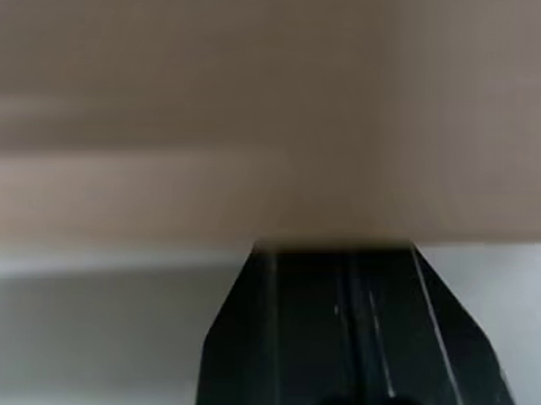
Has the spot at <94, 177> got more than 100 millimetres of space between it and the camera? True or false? false
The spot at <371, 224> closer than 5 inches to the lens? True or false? true
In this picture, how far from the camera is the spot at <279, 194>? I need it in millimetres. about 61 millimetres
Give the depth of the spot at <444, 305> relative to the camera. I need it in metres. about 0.065 metres
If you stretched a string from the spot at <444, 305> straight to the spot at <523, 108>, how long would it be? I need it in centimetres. about 2.2 centimetres
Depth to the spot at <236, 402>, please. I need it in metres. about 0.059 metres
